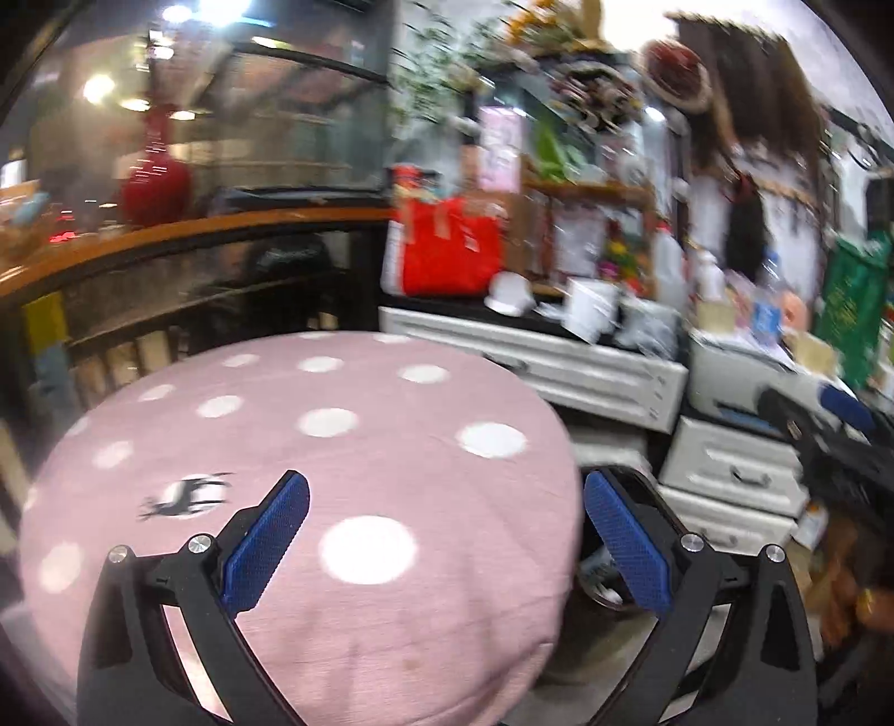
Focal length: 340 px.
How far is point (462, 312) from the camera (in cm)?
82.7
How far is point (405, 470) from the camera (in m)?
0.315
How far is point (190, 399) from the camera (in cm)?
42.7
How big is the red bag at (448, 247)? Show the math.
Real span: about 32.4 cm
Opposite edges: (386, 247), (502, 247)
Apparent span = 502 - 386 = 116 px
